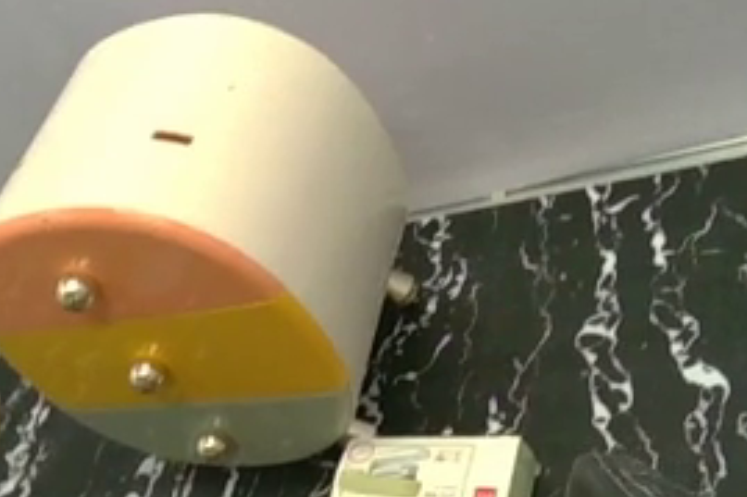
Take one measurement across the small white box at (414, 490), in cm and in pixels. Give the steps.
Actual span ≈ 11.7 cm
Edges: (331, 490), (531, 490)
Span in pixels = 531 - 331 = 200 px
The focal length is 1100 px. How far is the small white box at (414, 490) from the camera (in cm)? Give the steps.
Depth = focal length * actual span / span in pixels = 1100 * 11.7 / 200 = 64.3 cm
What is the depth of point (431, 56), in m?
0.742
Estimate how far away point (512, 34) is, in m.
0.716
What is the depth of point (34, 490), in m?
0.831
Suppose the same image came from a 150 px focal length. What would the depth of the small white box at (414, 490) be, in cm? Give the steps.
Depth = focal length * actual span / span in pixels = 150 * 11.7 / 200 = 8.8 cm
